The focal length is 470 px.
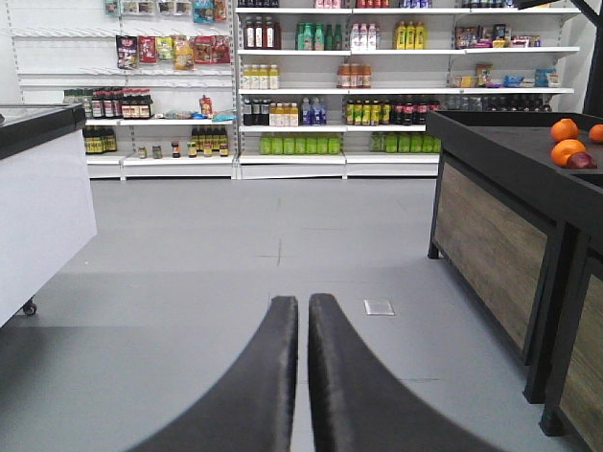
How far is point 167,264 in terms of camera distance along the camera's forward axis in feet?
7.869

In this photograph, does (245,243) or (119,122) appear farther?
(119,122)

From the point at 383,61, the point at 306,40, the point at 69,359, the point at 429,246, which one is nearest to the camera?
the point at 69,359

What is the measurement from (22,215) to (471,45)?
3643 millimetres

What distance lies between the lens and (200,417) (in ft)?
0.226

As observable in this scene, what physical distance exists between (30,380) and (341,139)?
3112 mm

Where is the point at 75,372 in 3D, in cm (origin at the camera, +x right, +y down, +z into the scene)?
(-75.5, 48.8, 160.7)

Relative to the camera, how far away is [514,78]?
3973 millimetres

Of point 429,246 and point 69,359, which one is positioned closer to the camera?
point 69,359

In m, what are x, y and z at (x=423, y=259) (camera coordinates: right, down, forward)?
(0.629, 0.171, 2.471)

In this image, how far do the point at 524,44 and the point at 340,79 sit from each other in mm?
1478

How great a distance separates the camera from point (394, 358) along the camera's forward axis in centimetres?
168.8

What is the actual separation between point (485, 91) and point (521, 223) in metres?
2.680

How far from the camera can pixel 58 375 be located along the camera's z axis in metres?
1.591

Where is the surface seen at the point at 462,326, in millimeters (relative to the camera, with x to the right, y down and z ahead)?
(630, 393, 1885)

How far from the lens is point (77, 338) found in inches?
70.63

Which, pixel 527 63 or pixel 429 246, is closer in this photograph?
pixel 429 246

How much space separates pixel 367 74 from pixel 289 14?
0.794m

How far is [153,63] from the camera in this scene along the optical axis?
393.1cm

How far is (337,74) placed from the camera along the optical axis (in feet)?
13.048

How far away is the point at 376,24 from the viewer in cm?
373.2

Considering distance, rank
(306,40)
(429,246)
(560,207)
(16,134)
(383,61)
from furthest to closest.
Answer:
1. (383,61)
2. (306,40)
3. (429,246)
4. (16,134)
5. (560,207)

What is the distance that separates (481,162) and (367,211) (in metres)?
1.594
